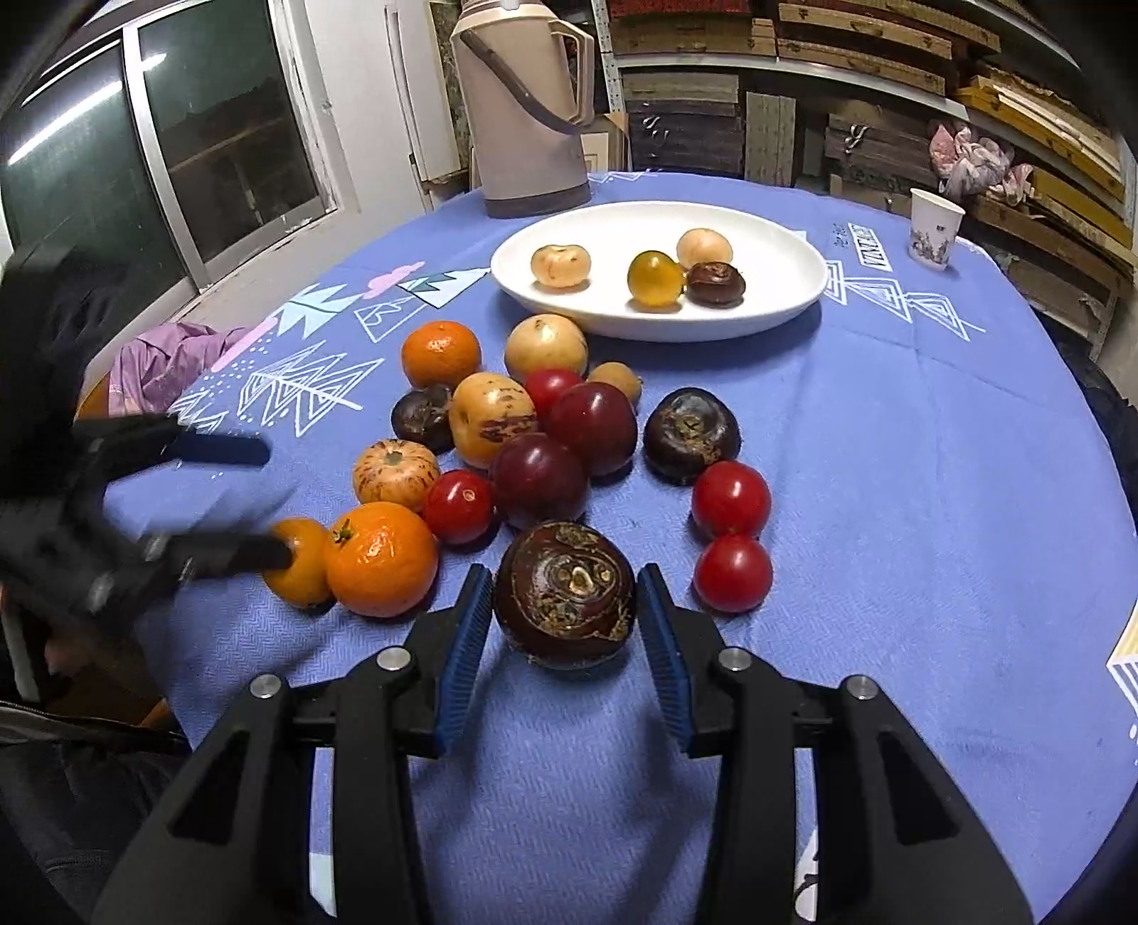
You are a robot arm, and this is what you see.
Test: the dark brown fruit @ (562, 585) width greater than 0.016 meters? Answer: yes
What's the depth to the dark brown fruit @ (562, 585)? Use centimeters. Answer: 11.0 centimeters
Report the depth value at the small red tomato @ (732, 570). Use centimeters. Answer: 13.4 centimeters
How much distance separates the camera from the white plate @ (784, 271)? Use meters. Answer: 0.292 meters
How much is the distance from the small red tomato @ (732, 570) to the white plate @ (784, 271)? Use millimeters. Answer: 277 millimeters
